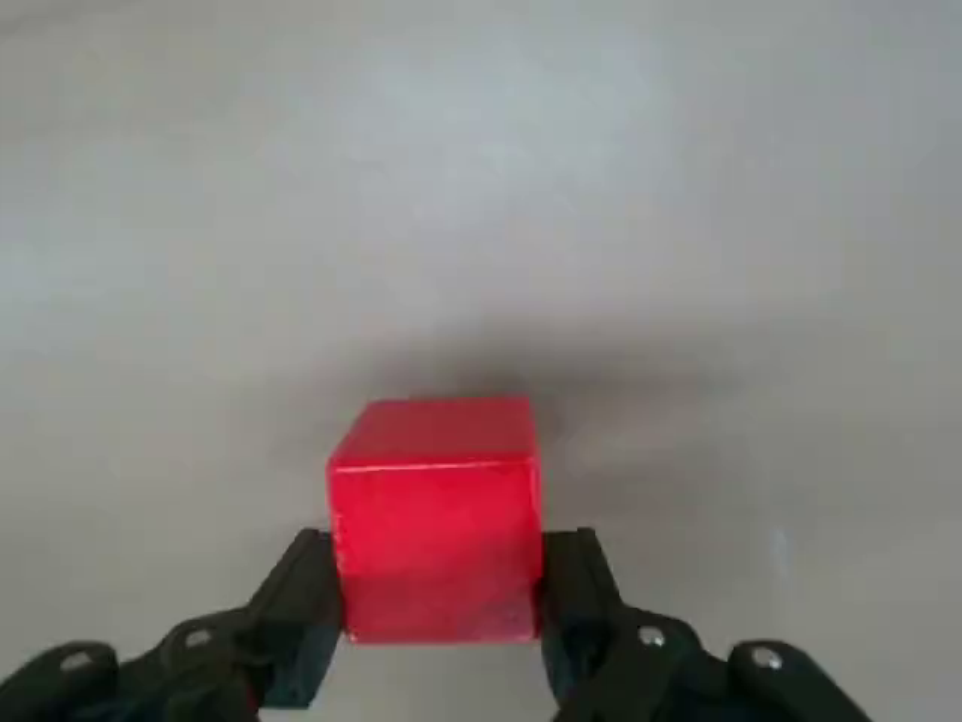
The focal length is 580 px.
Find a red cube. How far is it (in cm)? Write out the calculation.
Pixel: (432, 477)
Endpoints: (332, 524), (538, 518)
Apparent span = √((538 − 332)² + (524 − 518)²) = 206 px
Real span ≈ 4.3 cm
Distance from the camera = focal length × real span ÷ apparent span = 580 × 4.3 ÷ 206 = 12.1 cm
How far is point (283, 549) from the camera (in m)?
0.21
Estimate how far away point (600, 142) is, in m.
0.18
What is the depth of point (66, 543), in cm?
21.6
